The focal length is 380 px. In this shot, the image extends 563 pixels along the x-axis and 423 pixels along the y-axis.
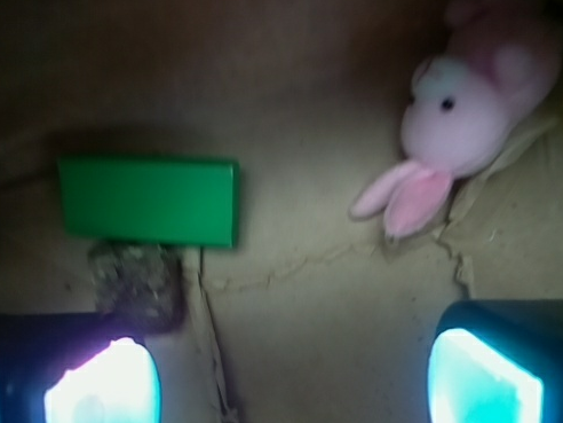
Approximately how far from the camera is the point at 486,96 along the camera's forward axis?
12.5 centimetres

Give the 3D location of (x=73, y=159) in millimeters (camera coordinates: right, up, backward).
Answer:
(-87, 21, -154)

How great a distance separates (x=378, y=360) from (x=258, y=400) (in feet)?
0.18

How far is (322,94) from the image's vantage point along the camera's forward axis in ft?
0.56

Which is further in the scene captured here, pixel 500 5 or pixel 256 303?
pixel 256 303

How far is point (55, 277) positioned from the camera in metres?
0.17

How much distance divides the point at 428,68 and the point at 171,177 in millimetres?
106

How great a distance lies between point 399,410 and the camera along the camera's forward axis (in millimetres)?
160

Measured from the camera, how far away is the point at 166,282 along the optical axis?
0.504 feet

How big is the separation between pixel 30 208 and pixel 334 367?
157 millimetres

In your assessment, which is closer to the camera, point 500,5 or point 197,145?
point 500,5

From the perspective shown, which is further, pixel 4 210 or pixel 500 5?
pixel 4 210

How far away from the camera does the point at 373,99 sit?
0.17 metres

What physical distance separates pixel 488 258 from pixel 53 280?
0.20 metres

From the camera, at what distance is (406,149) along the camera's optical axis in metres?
0.15

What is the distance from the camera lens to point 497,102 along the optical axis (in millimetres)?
125

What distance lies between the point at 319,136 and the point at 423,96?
5.4 centimetres

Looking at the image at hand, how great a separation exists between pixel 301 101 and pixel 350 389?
0.13 meters

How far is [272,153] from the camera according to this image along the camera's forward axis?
0.17 metres

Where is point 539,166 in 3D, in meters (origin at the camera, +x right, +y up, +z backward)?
(0.120, 0.021, -0.169)

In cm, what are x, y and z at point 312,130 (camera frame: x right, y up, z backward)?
(1.5, 3.8, -17.5)
